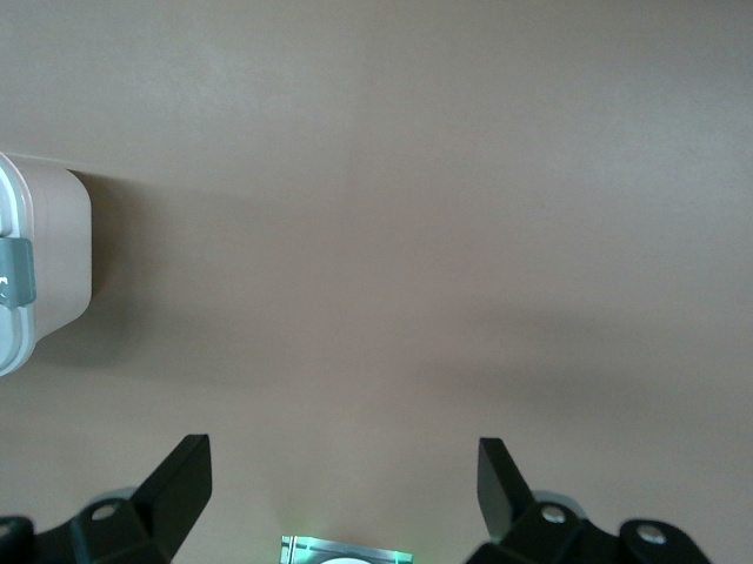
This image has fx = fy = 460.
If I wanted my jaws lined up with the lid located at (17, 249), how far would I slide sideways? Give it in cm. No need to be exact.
32cm to the left, more or less.
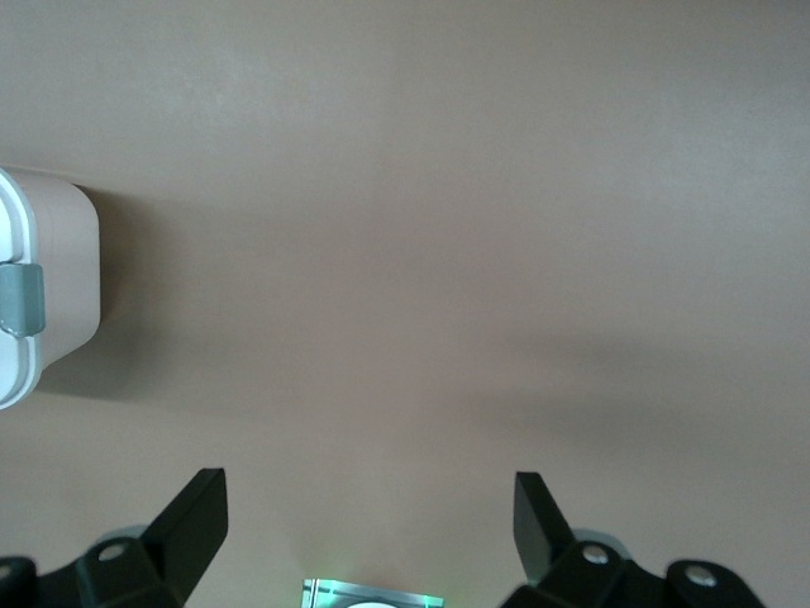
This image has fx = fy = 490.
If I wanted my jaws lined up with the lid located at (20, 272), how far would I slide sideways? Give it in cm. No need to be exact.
32cm to the left, more or less.
